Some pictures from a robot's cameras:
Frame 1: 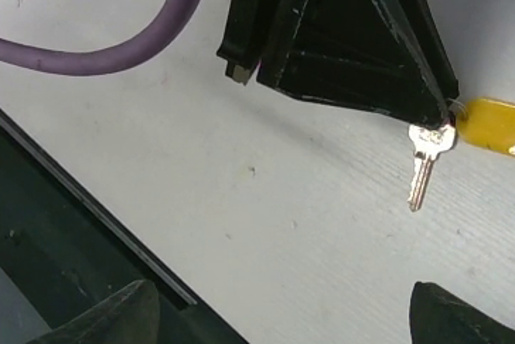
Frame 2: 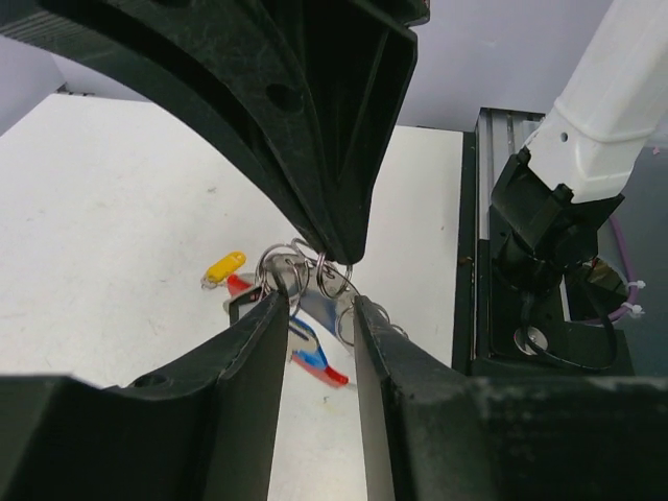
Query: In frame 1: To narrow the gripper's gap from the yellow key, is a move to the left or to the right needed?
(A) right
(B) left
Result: A
